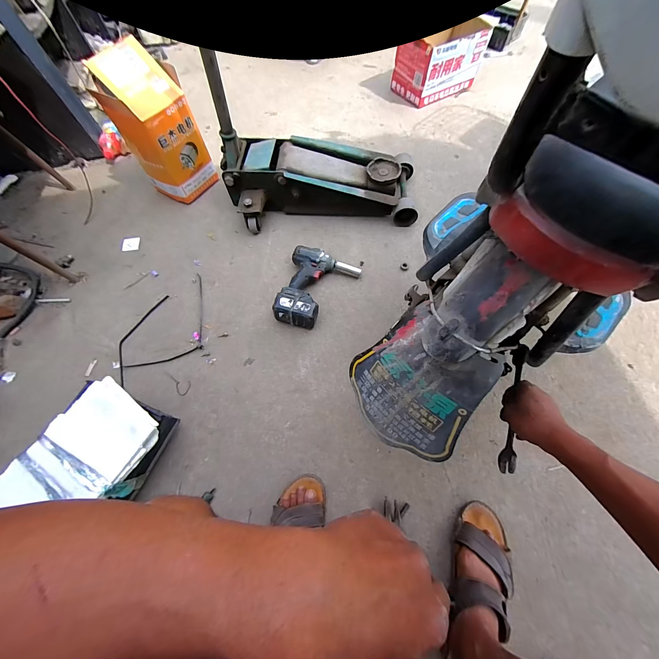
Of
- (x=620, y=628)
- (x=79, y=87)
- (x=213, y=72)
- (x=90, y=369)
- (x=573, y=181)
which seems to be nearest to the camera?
(x=573, y=181)

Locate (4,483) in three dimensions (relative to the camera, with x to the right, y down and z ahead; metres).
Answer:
(-0.562, 0.266, 0.483)

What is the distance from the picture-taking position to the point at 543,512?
1.895 feet

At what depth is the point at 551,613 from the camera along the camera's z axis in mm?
512

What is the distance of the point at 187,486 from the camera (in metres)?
0.606

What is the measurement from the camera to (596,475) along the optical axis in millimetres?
329

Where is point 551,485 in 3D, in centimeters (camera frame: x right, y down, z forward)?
(47.3, 33.3, 59.6)

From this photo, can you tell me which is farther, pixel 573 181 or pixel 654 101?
pixel 573 181

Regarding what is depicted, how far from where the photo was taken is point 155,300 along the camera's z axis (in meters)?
0.785

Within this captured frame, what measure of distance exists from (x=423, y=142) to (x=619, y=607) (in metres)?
1.307

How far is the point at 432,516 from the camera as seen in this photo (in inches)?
23.04

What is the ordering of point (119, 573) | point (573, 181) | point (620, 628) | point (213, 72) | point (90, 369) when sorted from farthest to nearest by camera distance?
point (90, 369) > point (213, 72) > point (620, 628) > point (573, 181) > point (119, 573)

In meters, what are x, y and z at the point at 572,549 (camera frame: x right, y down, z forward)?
(0.477, 0.432, 0.548)

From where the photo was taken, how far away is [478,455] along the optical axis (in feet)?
2.055

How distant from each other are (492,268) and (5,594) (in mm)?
454

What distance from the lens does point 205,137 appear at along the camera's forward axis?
41.07 inches

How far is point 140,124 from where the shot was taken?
699 millimetres

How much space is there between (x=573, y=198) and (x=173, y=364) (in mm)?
792

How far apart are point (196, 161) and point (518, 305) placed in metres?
0.960

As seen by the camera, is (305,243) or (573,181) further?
(305,243)

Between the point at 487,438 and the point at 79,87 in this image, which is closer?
the point at 487,438

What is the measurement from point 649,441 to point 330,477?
70.2 cm

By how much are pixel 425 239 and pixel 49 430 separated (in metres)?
0.785
